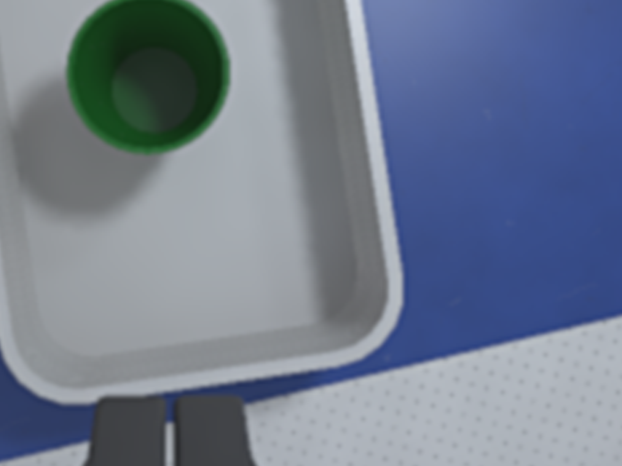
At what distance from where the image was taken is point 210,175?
45.2cm

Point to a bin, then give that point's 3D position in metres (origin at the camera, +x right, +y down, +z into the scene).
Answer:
(290,137), at (-0.012, -0.053, 0.458)

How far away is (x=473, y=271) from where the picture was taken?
1.582 feet

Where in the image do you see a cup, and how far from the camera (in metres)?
[148,73], 0.439 metres

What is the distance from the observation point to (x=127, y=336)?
0.451 metres

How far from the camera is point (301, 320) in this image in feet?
1.529
